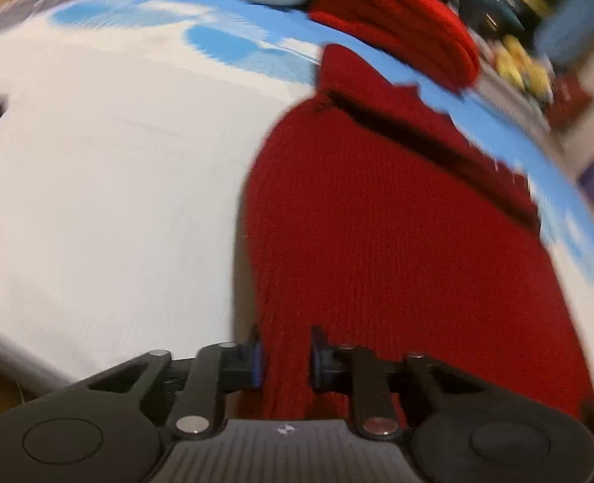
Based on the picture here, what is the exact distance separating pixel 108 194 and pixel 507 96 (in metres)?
1.755

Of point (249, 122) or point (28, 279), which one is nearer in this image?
point (28, 279)

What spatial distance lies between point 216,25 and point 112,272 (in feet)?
1.715

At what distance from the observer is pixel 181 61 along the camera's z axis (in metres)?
0.347

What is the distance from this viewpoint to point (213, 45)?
0.410 meters

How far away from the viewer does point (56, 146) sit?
20.3 centimetres

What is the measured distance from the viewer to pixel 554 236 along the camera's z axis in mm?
552

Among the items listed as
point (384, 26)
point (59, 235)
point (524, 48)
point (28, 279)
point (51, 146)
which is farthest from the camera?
point (524, 48)

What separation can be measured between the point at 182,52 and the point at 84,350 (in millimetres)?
398

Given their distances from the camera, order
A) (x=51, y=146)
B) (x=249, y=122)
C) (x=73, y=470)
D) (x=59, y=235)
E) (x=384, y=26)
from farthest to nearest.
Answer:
(x=384, y=26) → (x=249, y=122) → (x=51, y=146) → (x=59, y=235) → (x=73, y=470)

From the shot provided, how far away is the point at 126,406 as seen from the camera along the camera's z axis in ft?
0.193

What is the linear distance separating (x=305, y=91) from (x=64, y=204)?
1.130 ft

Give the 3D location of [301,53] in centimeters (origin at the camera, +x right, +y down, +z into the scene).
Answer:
(1.1, -34.9, 51.9)

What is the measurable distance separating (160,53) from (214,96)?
0.427ft

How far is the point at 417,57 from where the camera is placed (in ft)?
2.650

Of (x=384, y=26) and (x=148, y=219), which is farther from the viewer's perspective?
(x=384, y=26)

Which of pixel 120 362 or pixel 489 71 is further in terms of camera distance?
pixel 489 71

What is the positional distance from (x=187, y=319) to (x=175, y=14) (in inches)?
22.80

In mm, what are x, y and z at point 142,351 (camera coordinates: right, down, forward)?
(-85, 60, 153)

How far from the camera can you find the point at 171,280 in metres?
0.186

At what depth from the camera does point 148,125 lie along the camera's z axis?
0.256 meters

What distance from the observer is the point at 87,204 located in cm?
18.9

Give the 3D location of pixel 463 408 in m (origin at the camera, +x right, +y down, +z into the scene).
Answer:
(0.040, 0.039, 0.060)
